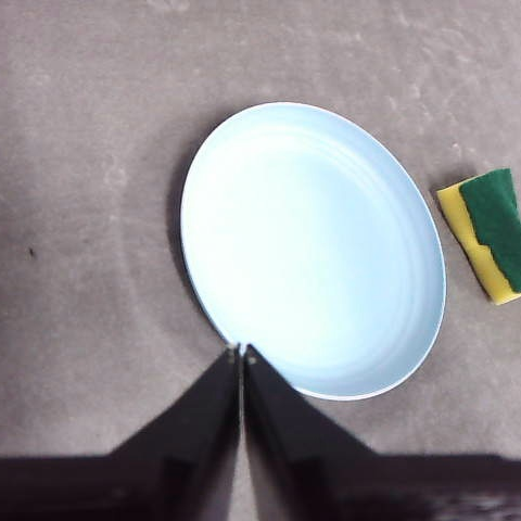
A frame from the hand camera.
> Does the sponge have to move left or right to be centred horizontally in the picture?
left
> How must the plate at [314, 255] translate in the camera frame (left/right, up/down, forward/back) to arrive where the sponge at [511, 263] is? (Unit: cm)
right by 16.7 cm, down by 0.5 cm and forward by 5.8 cm
